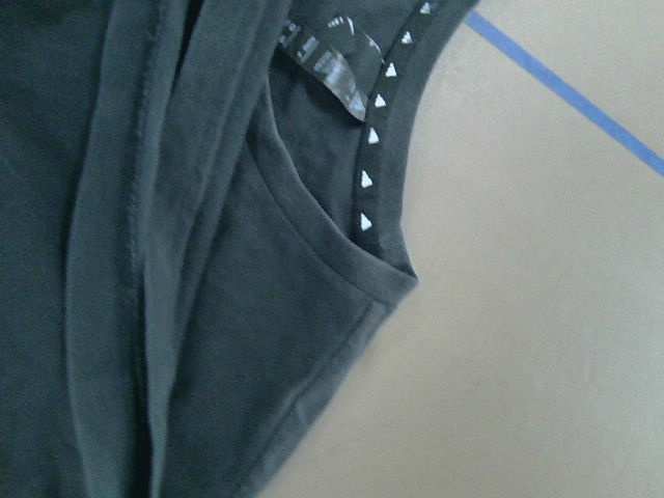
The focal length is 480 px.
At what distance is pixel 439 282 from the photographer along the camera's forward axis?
23.5 cm

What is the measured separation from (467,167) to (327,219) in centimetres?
8.6

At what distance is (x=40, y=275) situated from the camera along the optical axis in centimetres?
16.8

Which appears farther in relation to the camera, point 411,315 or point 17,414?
point 411,315

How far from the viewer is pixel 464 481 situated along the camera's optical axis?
0.764 feet

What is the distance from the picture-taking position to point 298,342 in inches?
7.91

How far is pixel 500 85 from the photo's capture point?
0.843 feet

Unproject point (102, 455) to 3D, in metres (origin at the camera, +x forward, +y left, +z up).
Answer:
(0.169, 0.082, -0.074)

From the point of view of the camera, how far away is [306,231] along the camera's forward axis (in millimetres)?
207

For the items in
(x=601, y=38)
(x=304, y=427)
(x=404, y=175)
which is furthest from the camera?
(x=601, y=38)

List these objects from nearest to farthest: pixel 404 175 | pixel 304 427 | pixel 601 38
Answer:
1. pixel 304 427
2. pixel 404 175
3. pixel 601 38

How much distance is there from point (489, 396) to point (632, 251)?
131mm

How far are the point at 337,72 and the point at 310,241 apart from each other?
0.076 m

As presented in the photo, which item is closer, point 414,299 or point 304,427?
point 304,427

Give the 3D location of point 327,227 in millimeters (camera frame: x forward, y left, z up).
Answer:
(206, 3, 8)

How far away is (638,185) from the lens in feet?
0.953

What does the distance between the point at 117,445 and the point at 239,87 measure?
0.460 ft

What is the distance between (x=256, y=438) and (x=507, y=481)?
5.31 inches

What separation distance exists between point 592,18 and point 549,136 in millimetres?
85

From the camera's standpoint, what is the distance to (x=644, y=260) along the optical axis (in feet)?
0.946

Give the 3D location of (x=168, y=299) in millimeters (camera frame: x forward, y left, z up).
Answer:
(182, 63, -20)

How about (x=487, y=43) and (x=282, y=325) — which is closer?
(x=282, y=325)

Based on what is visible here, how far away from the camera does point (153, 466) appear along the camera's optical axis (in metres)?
0.175
